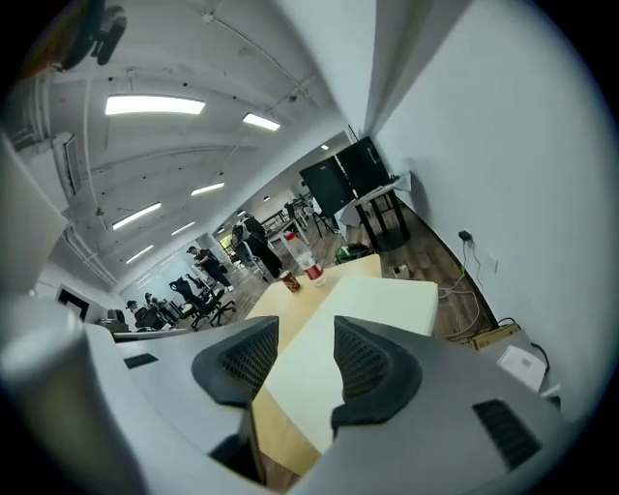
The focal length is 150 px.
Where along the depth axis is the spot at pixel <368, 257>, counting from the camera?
52 centimetres.

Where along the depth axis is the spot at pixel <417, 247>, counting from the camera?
133 centimetres.

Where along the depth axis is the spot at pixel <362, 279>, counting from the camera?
35 centimetres.

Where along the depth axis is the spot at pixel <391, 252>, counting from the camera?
153 centimetres.

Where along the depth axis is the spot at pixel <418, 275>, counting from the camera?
107 centimetres.

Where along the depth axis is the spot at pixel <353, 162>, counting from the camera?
120 centimetres.

